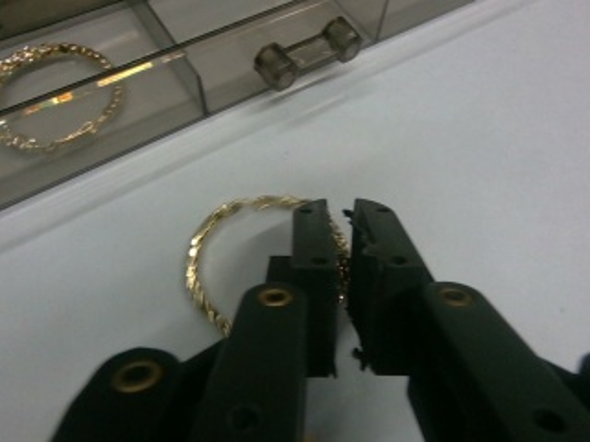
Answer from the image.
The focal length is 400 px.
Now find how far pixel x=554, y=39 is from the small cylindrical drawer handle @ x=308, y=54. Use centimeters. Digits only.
10.7

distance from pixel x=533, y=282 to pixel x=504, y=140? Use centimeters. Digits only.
5.1

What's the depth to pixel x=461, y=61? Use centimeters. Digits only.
15.2

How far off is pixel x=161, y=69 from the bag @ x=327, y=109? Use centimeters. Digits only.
not in the image

